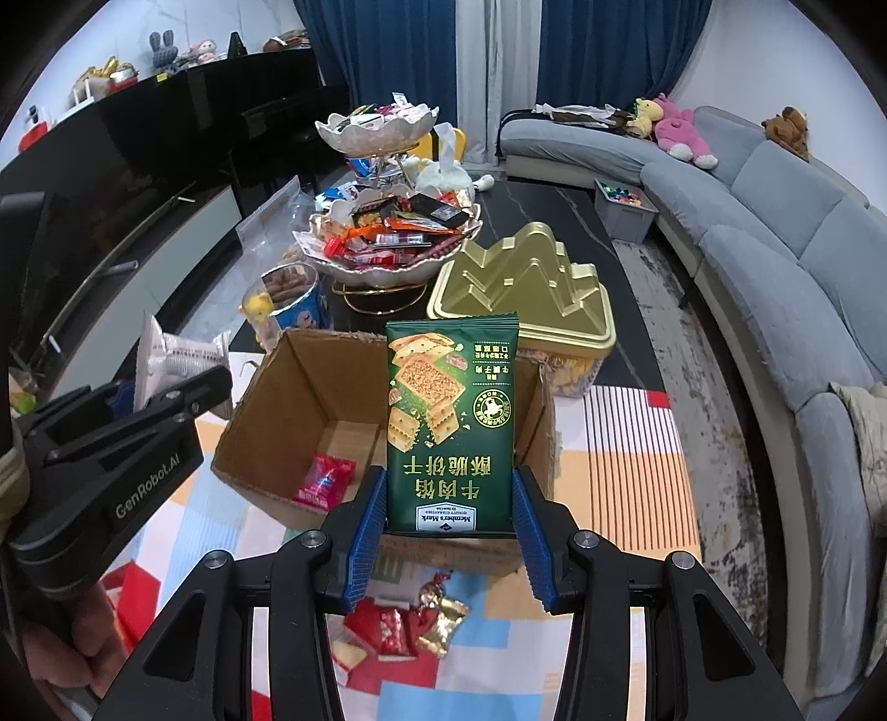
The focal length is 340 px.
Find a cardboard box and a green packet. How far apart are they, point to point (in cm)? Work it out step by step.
Cardboard box: at (319, 394), depth ≈ 35.5 cm
Green packet: at (450, 374), depth ≈ 12.5 cm
Offset in the image plane ≈ 14.3 cm
Depth offset = 35.5 − 12.5 = 23.0 cm
Straight-line distance = √(offset in the image plane² + depth offset²) = √(14.3² + 23.0²) = 27.1 cm
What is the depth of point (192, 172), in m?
1.127
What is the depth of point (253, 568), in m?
0.067
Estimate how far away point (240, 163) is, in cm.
121.8
